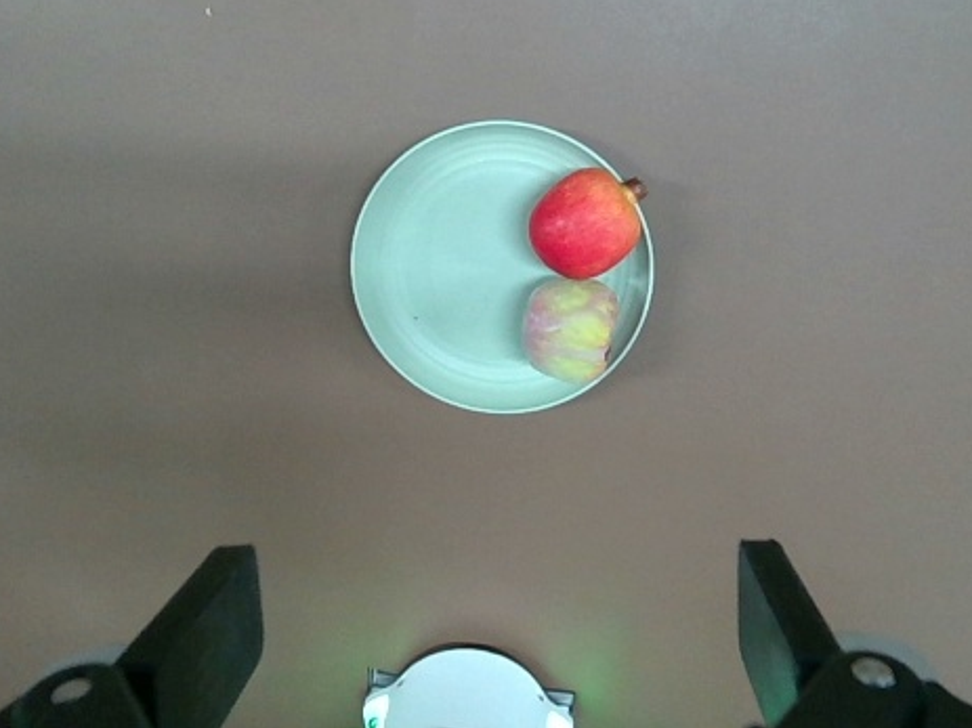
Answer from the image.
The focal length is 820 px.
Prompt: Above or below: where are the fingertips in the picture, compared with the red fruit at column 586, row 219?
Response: below

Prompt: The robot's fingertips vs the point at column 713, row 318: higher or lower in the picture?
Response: lower

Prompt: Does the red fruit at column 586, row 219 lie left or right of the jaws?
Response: right

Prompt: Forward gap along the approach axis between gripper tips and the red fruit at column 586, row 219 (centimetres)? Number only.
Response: 37.2

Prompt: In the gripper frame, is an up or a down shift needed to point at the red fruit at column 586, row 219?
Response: up

